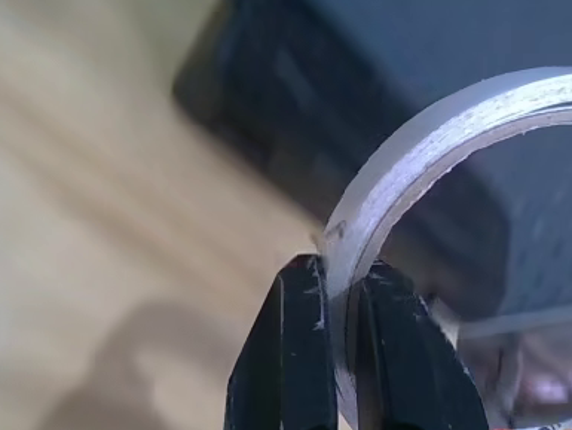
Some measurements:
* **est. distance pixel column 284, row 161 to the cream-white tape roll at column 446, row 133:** 4.7 inches
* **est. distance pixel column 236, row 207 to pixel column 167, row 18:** 3.1 inches
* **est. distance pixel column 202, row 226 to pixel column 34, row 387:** 3.2 inches
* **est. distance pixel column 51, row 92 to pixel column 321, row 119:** 3.9 inches
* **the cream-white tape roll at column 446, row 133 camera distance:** 4.2 inches
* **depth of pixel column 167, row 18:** 9.3 inches
